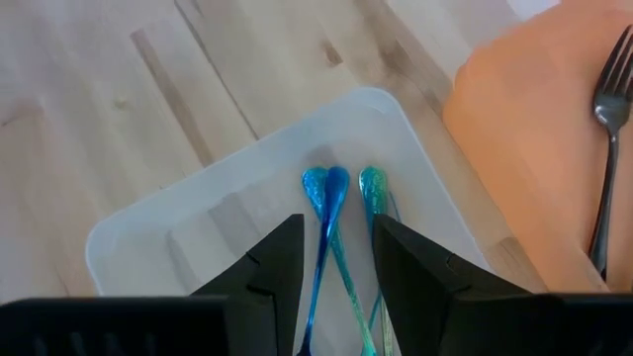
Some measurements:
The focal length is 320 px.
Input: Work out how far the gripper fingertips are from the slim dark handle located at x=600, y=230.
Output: 8.5 inches
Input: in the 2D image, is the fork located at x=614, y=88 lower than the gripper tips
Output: no
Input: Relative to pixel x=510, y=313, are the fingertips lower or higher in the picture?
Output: higher
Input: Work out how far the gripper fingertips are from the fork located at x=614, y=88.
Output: 9.8 inches
